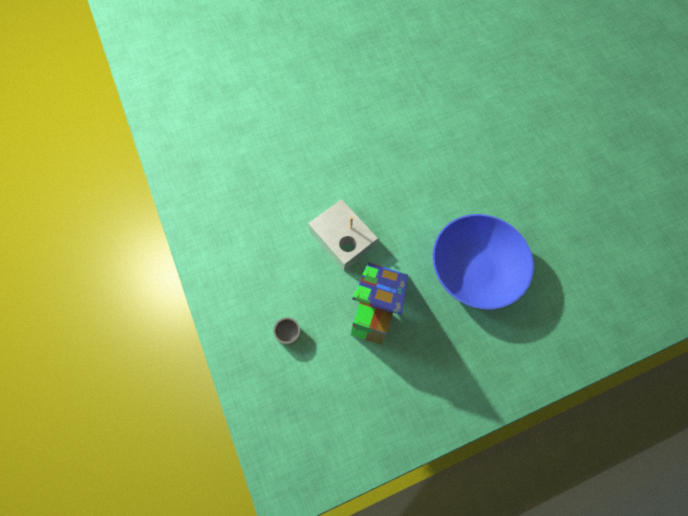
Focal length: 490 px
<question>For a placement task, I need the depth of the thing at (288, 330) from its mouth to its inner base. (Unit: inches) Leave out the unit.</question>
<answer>0.8</answer>
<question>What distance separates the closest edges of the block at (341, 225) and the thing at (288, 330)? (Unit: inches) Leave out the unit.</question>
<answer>4.6</answer>
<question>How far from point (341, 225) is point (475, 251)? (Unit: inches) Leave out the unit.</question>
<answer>9.1</answer>
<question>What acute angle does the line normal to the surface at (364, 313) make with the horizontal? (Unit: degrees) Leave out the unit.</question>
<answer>90</answer>
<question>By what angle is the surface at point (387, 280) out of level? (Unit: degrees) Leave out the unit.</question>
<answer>52</answer>
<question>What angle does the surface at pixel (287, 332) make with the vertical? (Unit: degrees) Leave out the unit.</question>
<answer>90</answer>
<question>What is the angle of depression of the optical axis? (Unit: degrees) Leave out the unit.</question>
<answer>69</answer>
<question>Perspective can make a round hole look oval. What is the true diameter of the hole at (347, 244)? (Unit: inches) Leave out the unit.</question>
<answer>1.1</answer>
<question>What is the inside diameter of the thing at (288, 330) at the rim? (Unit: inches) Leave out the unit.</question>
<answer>1.4</answer>
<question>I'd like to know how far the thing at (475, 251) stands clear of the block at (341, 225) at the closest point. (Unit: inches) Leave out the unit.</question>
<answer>3.5</answer>
